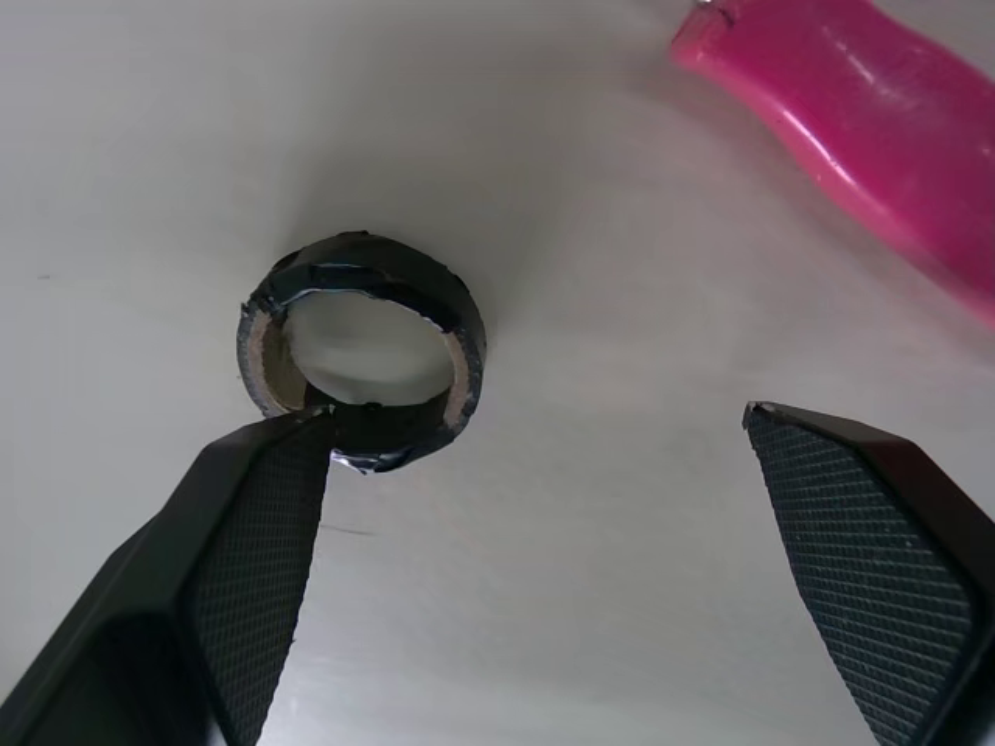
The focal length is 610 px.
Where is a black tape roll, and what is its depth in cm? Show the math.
Location: (336, 272)
Edge pixels: (263, 283), (471, 413)
Apparent span = √((471 − 263)² + (413 − 283)²) = 245 px
Real span ≈ 3.8 cm
Depth = focal length × real span / apparent span = 610 × 3.8 / 245 = 9.5 cm
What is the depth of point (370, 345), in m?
0.11
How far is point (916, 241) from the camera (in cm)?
8.4
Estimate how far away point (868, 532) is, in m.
0.07
